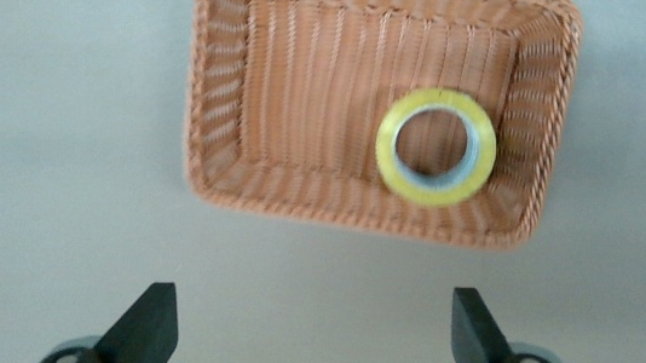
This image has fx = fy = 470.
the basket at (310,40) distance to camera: 48 cm
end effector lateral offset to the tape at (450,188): right: 11 cm
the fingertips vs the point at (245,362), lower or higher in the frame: higher
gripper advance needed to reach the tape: 29 cm
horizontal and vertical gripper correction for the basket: left: 3 cm, up: 13 cm
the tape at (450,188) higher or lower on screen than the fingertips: higher
